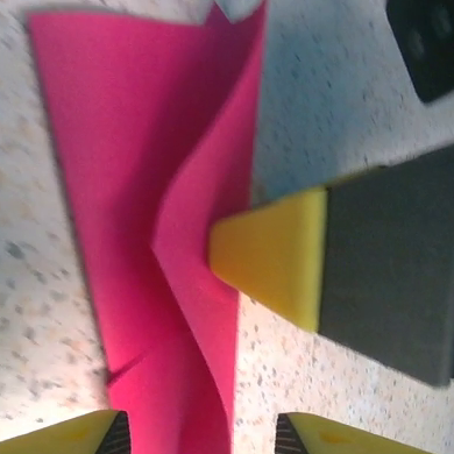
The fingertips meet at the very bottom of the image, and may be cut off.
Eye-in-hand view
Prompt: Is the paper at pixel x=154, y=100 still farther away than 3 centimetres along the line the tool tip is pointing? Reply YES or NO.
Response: YES

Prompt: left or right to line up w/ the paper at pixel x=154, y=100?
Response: left

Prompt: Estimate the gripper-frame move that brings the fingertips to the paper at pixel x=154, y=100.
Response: left: 1.5 centimetres, up: 5.5 centimetres, forward: 7.6 centimetres

